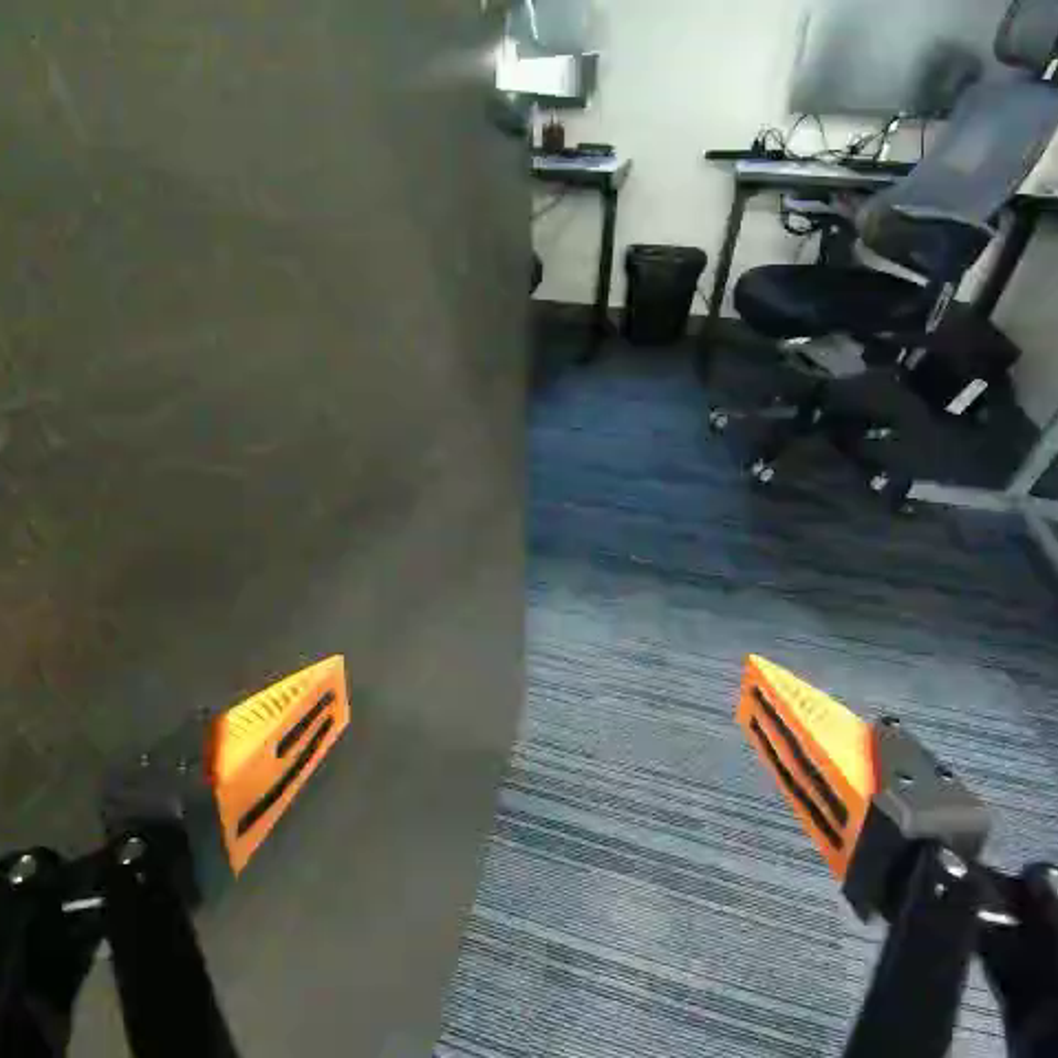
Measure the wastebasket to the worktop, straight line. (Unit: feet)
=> 2.4
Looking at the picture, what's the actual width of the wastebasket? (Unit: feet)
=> 1.0
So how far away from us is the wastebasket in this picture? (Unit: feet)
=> 8.0
